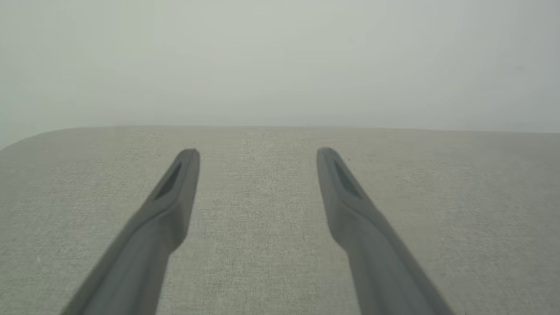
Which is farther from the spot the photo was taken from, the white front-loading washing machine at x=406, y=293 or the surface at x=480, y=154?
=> White front-loading washing machine not visible
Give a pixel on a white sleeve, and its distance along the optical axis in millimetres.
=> Can't see any white sleeve
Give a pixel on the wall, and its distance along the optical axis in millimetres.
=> x=271, y=19, 525mm
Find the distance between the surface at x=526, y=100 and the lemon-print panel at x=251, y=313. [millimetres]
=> Not in this picture
